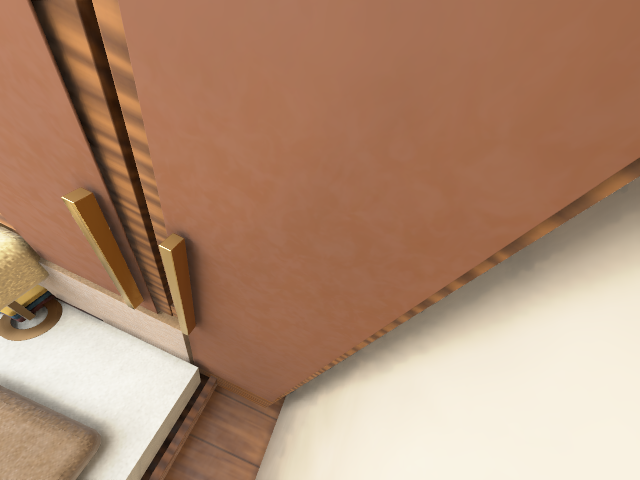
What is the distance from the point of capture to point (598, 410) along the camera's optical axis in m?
0.233

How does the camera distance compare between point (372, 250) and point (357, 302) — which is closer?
point (372, 250)

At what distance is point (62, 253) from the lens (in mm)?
722

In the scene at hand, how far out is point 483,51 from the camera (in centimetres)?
16.4

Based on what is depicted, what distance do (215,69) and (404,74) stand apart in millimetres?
173

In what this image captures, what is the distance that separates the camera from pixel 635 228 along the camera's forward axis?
0.896ft

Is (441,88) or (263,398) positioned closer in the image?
(441,88)

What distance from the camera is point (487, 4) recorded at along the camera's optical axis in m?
0.150

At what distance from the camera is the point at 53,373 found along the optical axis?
37.54 inches

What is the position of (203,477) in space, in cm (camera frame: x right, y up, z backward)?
(-63.4, -129.3, -130.7)

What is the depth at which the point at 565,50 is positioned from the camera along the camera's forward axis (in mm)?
152

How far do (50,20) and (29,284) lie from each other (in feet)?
3.170

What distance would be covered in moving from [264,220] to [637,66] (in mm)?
348

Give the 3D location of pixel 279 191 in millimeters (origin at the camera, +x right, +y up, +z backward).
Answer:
(-51, 61, -301)

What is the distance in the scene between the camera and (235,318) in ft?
2.069

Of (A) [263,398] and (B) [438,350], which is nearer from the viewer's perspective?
(B) [438,350]

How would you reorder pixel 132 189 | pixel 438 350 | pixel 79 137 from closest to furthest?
pixel 79 137 → pixel 132 189 → pixel 438 350

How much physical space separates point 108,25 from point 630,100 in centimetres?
44.7

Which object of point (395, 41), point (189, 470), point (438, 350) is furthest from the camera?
point (189, 470)

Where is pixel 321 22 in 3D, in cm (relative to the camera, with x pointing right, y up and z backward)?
(0.1, 16.4, -18.1)

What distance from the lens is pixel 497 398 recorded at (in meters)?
0.327

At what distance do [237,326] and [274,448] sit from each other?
108.4 centimetres

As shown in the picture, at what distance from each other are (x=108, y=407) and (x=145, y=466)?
362 millimetres
